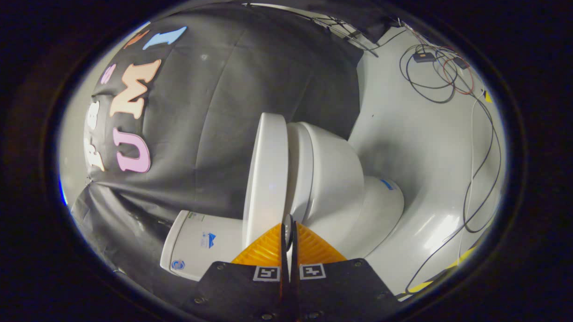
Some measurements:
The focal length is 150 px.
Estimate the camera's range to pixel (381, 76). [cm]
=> 54.5
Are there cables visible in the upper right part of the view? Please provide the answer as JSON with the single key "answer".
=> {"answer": "yes"}
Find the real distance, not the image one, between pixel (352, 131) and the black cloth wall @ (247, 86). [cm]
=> 57.0
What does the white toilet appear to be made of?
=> It appears to be made of a smooth, glossy material such as ceramic or plastic.
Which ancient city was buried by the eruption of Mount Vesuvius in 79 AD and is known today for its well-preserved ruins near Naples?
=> The ancient city was Pompeii.
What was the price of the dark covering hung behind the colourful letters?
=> The price of the dark covering cannot be determined from the photo.
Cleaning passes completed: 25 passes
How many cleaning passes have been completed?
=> 25 passes
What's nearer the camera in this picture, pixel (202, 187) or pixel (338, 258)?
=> pixel (338, 258)
